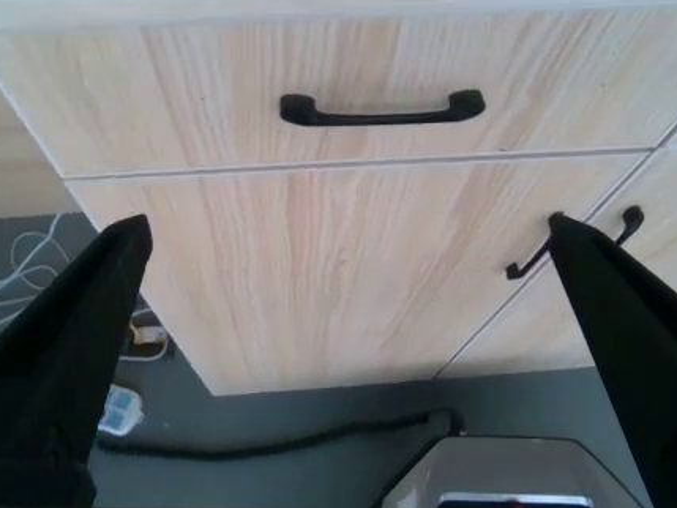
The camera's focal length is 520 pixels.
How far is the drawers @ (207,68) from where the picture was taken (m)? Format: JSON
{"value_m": 0.288}
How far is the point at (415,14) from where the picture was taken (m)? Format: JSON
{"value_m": 0.272}
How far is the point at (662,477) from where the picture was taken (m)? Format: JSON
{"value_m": 0.096}
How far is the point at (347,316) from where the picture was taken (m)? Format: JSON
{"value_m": 0.666}
